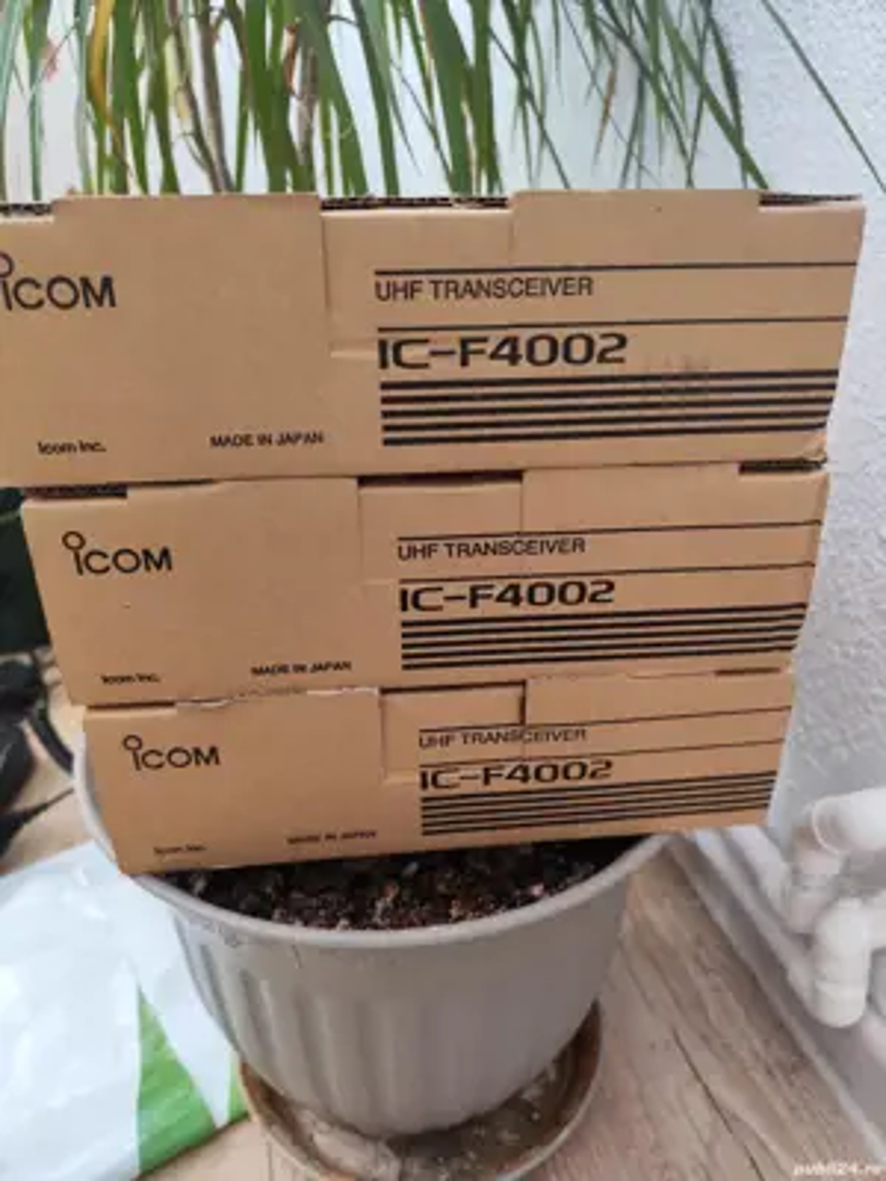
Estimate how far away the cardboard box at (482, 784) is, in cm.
36.4
